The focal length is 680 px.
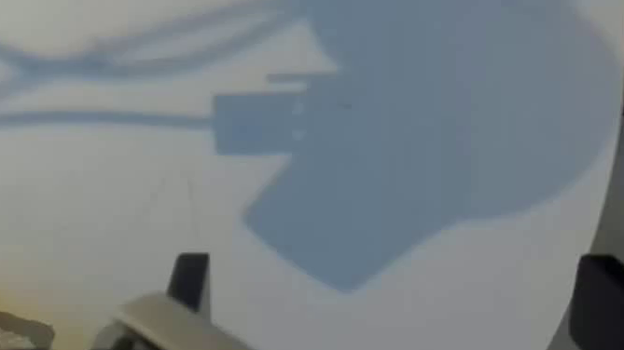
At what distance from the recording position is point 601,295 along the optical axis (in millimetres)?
154

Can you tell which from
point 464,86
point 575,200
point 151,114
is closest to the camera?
point 151,114

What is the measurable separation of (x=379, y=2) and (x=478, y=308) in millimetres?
225

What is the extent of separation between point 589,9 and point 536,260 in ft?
0.53

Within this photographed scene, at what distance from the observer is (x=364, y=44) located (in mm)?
332

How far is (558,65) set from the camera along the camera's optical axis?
374mm

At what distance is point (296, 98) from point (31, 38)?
12.4 cm

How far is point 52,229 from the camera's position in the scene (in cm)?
32.6

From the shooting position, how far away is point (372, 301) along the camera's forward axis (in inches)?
16.52

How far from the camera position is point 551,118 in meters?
0.39

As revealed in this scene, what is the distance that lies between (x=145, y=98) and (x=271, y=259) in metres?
0.12

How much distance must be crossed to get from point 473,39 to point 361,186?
95 millimetres

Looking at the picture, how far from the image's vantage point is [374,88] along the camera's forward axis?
34.6 cm

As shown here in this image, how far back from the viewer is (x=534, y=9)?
35.2cm

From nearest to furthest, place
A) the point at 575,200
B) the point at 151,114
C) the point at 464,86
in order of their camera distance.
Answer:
the point at 151,114
the point at 464,86
the point at 575,200

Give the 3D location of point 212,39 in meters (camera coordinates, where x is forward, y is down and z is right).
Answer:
(0.306, -0.061, -0.045)

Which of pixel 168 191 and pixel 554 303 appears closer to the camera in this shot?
pixel 168 191

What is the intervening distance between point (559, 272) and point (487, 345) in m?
0.07

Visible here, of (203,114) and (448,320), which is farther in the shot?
(448,320)

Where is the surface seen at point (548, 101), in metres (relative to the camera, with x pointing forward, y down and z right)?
(0.385, -0.040, 0.129)

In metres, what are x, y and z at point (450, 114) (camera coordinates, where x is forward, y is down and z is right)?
(0.368, -0.032, 0.073)

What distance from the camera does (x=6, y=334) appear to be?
328 mm
